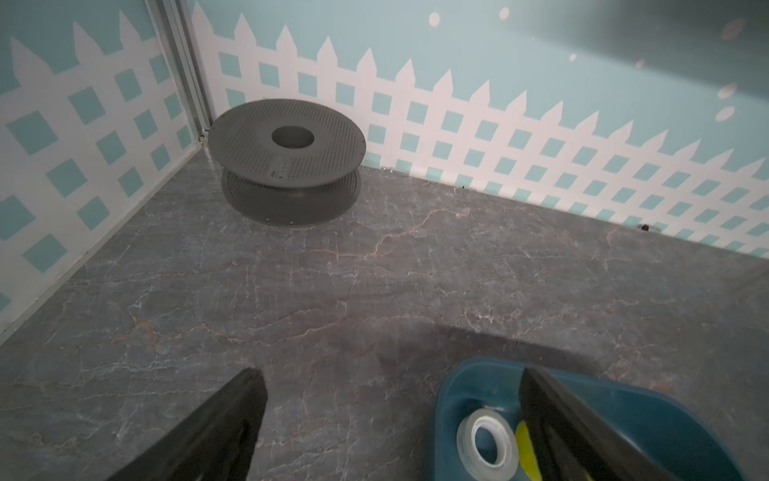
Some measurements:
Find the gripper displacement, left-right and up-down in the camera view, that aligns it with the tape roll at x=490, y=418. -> Slide 0.091 m right and 0.158 m down.
